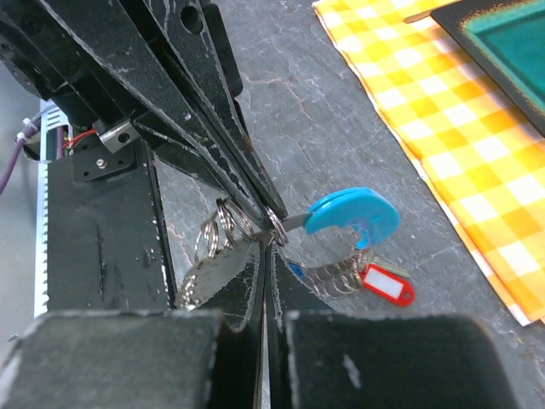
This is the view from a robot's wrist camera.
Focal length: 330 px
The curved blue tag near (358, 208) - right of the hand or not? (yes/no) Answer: Yes.
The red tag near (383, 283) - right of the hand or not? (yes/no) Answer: Yes.
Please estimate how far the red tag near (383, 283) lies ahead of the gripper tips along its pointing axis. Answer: Roughly 4.7cm.
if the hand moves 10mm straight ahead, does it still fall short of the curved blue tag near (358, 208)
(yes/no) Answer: Yes.
